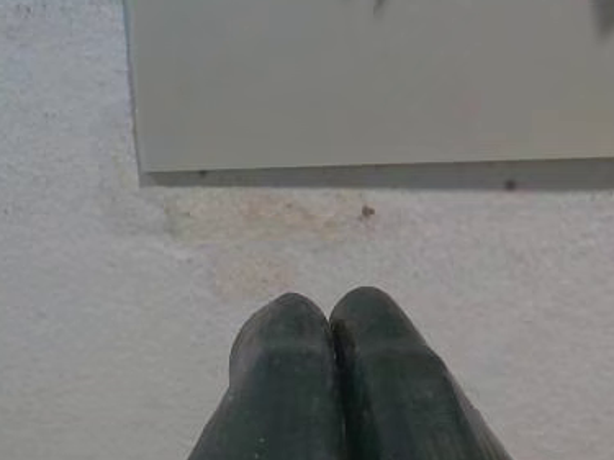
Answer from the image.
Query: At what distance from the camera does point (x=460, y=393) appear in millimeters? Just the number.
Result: 72
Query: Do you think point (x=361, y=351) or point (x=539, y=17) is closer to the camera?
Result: point (x=361, y=351)
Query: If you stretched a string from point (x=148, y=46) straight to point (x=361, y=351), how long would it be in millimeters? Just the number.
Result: 181
